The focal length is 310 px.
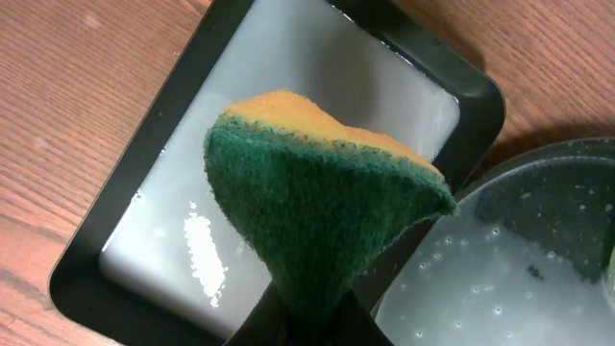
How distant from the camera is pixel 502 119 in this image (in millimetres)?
194

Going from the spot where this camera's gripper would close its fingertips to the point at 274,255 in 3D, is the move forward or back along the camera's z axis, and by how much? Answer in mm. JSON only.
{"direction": "back", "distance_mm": 26}

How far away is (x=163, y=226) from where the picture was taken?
229 millimetres

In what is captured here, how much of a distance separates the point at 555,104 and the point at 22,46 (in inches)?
15.15

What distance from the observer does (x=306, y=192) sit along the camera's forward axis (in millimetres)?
64

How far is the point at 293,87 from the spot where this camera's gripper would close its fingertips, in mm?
157

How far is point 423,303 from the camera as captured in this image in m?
0.257

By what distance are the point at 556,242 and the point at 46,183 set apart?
0.398 metres

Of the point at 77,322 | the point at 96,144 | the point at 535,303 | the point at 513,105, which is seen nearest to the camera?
the point at 77,322

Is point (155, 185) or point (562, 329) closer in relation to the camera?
point (155, 185)

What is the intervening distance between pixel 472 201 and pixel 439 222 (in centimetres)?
3.0

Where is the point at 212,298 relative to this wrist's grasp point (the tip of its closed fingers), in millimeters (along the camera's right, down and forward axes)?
(-74, 64, 147)

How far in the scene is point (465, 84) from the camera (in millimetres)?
209

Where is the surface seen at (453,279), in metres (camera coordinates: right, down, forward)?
(0.118, 0.087, 0.256)

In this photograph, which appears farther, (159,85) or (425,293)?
(425,293)

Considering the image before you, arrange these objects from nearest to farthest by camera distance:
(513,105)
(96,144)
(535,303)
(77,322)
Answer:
(77,322)
(96,144)
(513,105)
(535,303)

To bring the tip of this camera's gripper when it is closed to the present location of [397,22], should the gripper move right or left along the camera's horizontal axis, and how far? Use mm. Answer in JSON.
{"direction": "right", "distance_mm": 56}

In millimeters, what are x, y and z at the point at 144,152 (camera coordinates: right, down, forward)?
(-107, -14, 201)

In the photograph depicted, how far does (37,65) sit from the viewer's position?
0.206m

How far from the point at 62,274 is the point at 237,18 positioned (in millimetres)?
197

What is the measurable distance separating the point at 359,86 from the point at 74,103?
0.198 meters

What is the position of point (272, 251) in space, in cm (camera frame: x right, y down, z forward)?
(-0.8, 1.7, 6.9)

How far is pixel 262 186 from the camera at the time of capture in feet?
0.214

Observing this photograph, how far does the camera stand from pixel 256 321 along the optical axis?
0.061 m

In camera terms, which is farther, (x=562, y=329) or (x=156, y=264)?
(x=562, y=329)

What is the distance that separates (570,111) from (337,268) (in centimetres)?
27.5

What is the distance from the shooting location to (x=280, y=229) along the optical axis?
0.221 feet
